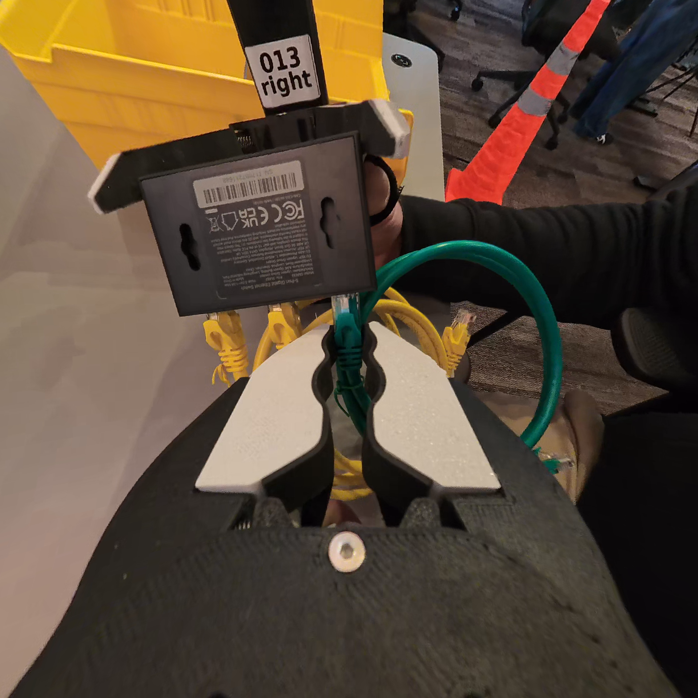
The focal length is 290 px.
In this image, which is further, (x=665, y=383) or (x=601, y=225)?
(x=601, y=225)

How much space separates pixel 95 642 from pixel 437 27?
10.912 ft

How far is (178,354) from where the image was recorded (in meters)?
0.225

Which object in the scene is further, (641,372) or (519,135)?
(519,135)

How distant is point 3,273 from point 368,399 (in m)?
0.298

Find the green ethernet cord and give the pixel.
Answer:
[526, 298]

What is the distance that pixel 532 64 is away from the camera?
2.248m

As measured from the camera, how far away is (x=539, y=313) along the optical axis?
0.464 feet

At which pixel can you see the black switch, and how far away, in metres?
(257, 226), 0.106 metres

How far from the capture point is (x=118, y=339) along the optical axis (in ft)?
0.726

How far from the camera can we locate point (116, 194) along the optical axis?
0.348 feet

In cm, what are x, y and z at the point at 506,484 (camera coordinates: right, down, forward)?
(3.4, 2.9, 6.3)

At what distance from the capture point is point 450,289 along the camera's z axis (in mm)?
275

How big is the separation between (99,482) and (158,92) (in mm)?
272

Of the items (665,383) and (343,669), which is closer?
(343,669)

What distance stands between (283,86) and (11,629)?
343 millimetres

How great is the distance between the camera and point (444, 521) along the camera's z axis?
0.061 m

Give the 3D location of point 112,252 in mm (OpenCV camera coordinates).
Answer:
(-200, -81, 248)

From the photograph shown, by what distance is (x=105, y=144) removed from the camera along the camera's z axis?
244 millimetres
